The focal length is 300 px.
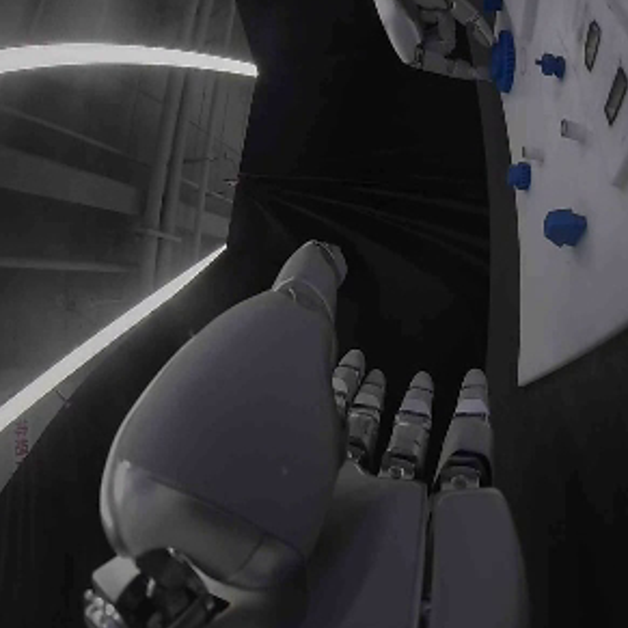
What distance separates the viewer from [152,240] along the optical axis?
202.3 centimetres

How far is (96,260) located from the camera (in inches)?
77.42

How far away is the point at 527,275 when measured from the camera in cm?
21.6

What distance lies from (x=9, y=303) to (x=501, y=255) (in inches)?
106.07

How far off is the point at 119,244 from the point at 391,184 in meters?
2.236

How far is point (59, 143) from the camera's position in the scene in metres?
1.436

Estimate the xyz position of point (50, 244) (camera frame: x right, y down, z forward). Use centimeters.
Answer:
(-195.1, -37.1, 158.9)

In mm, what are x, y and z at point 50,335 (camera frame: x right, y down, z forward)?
(-2134, 203, 1784)

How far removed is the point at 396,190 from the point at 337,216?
253mm

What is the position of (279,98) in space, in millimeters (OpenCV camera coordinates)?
(-150, -840, 1264)

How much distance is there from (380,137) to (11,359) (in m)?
2.786

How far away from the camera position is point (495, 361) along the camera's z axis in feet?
0.949

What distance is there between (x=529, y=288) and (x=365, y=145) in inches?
43.21

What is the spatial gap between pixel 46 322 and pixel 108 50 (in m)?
1.792

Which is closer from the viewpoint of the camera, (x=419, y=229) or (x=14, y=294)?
(x=419, y=229)

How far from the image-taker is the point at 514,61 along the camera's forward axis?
0.230m

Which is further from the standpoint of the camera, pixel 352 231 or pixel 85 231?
pixel 85 231

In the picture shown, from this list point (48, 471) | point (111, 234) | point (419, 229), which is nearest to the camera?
point (48, 471)

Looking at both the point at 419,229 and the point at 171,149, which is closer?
the point at 419,229

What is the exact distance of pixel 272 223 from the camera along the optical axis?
127.6 centimetres

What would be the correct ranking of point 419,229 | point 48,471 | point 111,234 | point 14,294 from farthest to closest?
point 111,234 > point 14,294 > point 419,229 > point 48,471

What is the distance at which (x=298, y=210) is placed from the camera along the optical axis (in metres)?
1.253

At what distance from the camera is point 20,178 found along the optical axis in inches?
45.67
